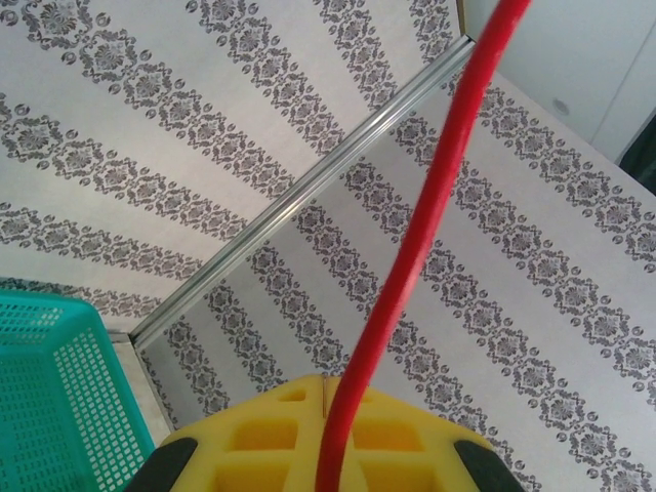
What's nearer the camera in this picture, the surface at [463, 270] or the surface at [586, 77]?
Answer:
Going with the surface at [463, 270].
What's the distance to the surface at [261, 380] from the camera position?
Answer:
Around 82.1 centimetres.
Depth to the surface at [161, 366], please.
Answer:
91.5 centimetres, roughly.
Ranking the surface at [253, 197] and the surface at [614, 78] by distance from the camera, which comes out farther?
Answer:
The surface at [614, 78] is the farther one.
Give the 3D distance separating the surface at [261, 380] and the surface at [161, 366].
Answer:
Somewhere around 26.1 centimetres.
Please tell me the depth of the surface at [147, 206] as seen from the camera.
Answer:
65.8 centimetres, roughly.
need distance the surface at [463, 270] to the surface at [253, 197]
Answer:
Just about 42.0 centimetres.
